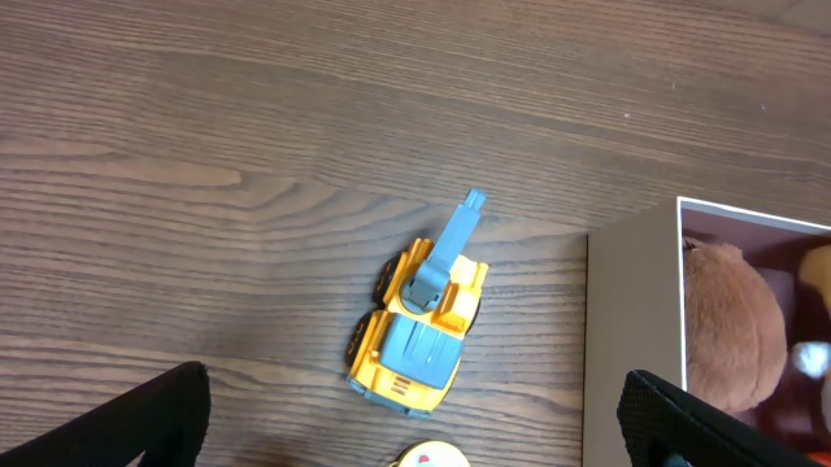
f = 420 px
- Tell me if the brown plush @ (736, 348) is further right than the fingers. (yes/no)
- Yes
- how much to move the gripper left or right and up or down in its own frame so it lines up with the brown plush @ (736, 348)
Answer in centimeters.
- Right by 18.6 cm, down by 9.4 cm
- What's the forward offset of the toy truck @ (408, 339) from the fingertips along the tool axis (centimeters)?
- Roughly 10.0 cm
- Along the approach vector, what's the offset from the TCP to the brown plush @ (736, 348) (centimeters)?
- Roughly 11.9 cm
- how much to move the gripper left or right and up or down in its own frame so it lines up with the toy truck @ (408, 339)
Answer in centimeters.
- Left by 0.4 cm, down by 7.1 cm
